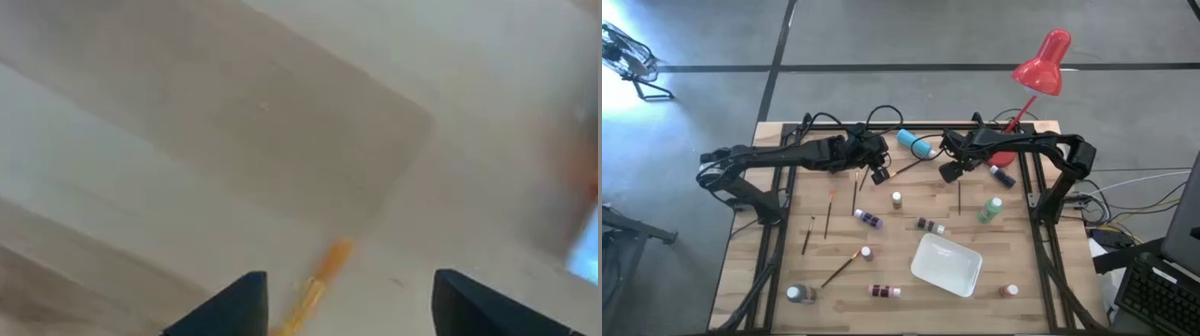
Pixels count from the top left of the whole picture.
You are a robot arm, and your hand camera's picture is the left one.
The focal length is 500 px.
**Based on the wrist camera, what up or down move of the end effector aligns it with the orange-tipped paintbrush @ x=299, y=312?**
down 0.9 inches

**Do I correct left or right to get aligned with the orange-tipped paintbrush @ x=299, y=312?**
left

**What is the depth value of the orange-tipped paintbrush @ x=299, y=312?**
~5.6 inches

